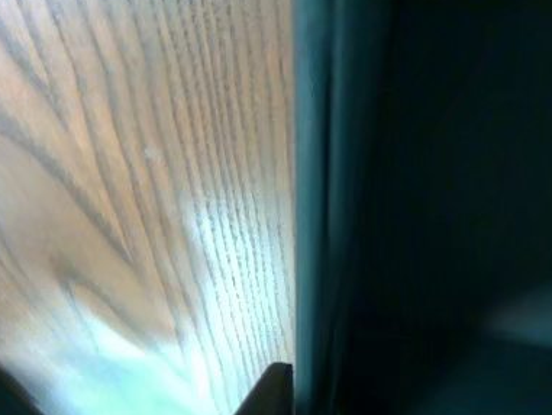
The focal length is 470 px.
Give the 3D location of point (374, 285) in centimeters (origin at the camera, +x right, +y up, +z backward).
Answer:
(3.3, -2.6, -15.4)

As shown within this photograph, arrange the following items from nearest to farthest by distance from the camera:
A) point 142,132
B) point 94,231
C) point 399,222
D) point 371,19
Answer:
point 371,19 < point 399,222 < point 142,132 < point 94,231

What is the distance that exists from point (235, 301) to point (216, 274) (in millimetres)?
18

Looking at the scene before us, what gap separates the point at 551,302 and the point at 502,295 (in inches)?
0.56

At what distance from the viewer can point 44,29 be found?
148mm

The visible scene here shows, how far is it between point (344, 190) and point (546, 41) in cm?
6.3

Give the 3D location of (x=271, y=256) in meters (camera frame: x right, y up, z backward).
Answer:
(-0.001, -0.019, -0.188)

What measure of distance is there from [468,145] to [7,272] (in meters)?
0.254

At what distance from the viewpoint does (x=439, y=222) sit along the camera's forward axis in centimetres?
13.6

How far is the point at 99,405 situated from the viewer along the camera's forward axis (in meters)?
0.384

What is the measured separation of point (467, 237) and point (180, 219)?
10.9 cm

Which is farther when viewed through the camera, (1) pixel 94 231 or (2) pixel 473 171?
(1) pixel 94 231

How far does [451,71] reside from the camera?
0.110m

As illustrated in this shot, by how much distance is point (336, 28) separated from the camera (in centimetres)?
11.3

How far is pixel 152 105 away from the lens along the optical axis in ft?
0.506

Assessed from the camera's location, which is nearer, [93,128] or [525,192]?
[525,192]

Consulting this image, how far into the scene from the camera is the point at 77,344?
0.311 meters

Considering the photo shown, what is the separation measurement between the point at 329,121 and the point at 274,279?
0.294 ft

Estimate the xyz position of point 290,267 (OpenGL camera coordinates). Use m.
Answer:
(0.006, -0.024, -0.190)

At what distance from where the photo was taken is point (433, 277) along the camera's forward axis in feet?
0.479

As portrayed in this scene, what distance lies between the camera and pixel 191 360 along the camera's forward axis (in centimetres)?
27.6

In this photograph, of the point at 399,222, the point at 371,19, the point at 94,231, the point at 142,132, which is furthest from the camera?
the point at 94,231

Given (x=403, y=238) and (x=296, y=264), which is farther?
(x=296, y=264)
